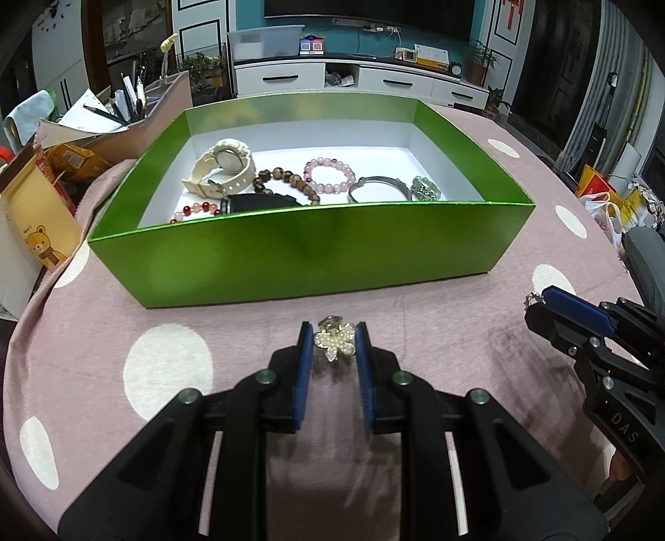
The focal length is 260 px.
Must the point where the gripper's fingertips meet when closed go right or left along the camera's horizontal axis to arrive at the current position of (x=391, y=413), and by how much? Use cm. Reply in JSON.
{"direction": "right", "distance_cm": 1.8}

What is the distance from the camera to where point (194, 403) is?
6.2 cm

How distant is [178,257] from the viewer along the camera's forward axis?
0.12 meters

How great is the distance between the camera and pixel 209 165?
0.23 meters

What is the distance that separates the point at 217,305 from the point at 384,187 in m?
0.19

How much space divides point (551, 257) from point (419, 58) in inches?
85.90

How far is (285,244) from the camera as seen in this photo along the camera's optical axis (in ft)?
0.40

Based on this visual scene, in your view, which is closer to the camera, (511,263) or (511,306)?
(511,306)

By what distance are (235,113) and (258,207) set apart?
0.13m

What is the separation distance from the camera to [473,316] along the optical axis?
6.40 inches

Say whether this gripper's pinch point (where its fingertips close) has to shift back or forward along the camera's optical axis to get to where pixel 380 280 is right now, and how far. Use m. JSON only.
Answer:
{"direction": "forward", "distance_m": 0.031}

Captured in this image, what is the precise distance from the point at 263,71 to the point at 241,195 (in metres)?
1.68

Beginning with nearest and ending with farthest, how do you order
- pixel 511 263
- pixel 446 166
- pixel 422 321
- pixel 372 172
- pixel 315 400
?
pixel 315 400, pixel 422 321, pixel 511 263, pixel 446 166, pixel 372 172

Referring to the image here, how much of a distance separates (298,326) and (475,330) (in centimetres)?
12.2

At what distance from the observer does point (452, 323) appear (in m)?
0.16

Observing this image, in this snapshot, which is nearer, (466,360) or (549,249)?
(466,360)

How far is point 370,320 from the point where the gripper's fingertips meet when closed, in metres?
0.04

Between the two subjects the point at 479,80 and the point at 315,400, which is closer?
the point at 315,400

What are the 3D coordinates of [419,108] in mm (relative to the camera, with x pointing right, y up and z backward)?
(103, 184, -250)

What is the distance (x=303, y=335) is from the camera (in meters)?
0.11

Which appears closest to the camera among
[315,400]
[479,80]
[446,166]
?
[315,400]

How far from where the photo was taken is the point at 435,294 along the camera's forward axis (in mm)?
173

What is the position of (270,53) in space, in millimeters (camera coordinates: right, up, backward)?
(-408, 1390, -1222)

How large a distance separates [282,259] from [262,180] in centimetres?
13.2

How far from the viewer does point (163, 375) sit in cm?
12.4

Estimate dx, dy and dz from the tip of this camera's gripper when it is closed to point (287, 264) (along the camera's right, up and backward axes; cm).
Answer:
(-2.4, 3.5, -0.4)

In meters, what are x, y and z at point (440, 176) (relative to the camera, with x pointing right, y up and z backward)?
(0.113, 0.093, -0.242)
